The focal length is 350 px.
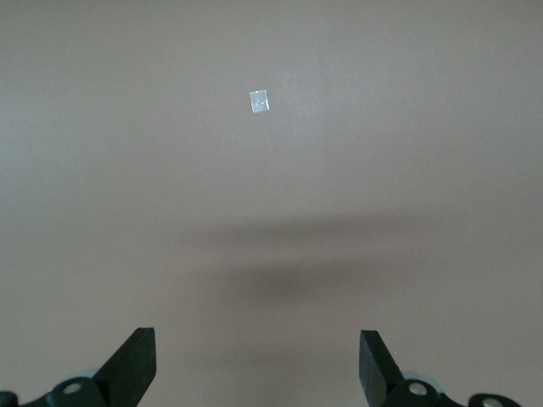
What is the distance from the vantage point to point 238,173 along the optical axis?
1.700 feet

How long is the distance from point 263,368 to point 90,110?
489mm

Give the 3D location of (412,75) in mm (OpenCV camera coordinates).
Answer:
(194, -176, 471)

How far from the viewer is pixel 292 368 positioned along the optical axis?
0.568 metres

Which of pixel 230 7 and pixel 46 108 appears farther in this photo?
pixel 46 108

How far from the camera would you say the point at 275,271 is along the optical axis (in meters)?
0.540

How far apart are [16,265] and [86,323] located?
0.490 feet

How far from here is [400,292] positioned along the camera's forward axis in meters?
0.527

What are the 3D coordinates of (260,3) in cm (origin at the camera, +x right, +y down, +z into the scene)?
(-1.5, -27.4, 47.3)

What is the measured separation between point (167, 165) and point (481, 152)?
45.6cm

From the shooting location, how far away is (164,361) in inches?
23.15

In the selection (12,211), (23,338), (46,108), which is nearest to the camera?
(46,108)

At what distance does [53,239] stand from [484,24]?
712 millimetres

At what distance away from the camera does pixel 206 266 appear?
0.550 m

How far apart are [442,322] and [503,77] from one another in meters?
0.367

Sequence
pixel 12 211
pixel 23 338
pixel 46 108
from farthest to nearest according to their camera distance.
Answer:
pixel 23 338
pixel 12 211
pixel 46 108

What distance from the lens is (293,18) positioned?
47.3 centimetres

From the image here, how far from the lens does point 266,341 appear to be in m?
0.564

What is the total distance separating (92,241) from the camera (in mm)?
561

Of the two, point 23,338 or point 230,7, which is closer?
point 230,7

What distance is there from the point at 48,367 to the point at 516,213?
0.805m

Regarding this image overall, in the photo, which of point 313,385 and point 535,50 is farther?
point 313,385

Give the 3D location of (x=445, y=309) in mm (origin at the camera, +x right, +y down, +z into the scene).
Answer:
(269, 165, 526)
